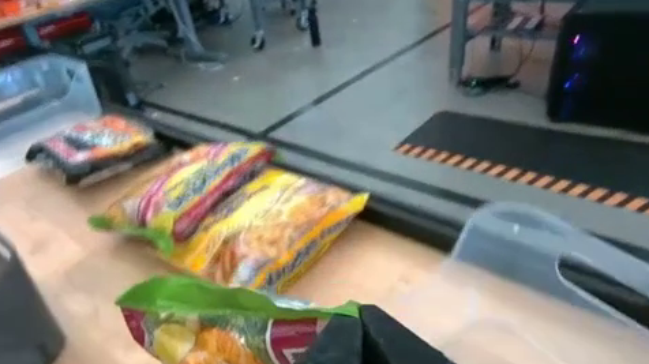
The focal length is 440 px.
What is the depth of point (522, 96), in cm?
234.0
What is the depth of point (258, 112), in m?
2.713
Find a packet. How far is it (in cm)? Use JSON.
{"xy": [108, 143], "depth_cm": 47.9}
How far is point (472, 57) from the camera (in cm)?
271.3
